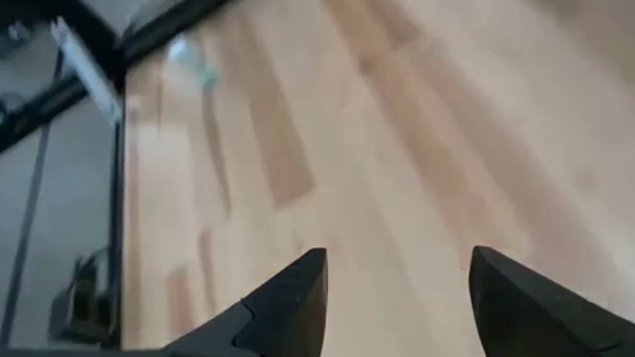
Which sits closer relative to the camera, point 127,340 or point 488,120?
point 488,120

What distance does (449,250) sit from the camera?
0.31m

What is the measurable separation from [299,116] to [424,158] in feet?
0.53

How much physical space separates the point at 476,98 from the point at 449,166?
0.07 m

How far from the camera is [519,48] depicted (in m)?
0.38

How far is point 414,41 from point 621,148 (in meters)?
0.23

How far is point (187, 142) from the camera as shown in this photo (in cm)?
54.8

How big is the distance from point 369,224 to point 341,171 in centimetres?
6.6

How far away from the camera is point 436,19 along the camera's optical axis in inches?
17.67

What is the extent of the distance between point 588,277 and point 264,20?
1.696ft

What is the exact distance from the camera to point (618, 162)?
284 millimetres

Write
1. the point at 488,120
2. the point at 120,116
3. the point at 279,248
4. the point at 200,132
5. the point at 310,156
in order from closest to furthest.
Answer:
the point at 488,120, the point at 279,248, the point at 310,156, the point at 200,132, the point at 120,116

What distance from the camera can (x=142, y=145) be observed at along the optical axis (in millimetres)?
593

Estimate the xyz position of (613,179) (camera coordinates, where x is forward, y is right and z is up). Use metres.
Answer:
(0.280, 0.209, -0.001)

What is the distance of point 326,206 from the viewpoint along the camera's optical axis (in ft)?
1.29

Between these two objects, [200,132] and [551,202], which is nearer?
[551,202]

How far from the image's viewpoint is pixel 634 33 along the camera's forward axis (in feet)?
1.08

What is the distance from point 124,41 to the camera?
710mm

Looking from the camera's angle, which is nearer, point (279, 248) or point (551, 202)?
point (551, 202)

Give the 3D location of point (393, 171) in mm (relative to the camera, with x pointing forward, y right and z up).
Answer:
(375, 68, 6)

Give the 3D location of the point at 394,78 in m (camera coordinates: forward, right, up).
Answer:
(0.433, 0.080, 0.102)

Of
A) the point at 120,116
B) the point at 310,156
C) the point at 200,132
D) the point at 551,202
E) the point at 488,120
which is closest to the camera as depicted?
the point at 551,202

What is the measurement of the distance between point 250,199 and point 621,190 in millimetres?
325
